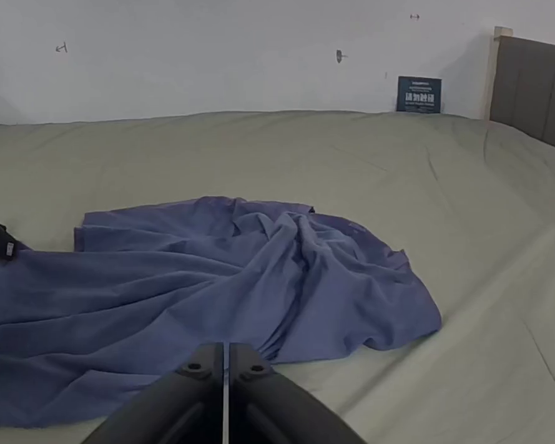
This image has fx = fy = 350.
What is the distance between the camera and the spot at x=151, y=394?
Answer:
3.0 in.
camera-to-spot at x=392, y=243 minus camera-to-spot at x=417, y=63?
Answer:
-25.4 in.
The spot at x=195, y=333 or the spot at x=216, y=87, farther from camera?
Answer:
The spot at x=216, y=87.
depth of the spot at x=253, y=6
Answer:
39.4 in.
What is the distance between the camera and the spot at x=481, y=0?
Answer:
39.7 in.
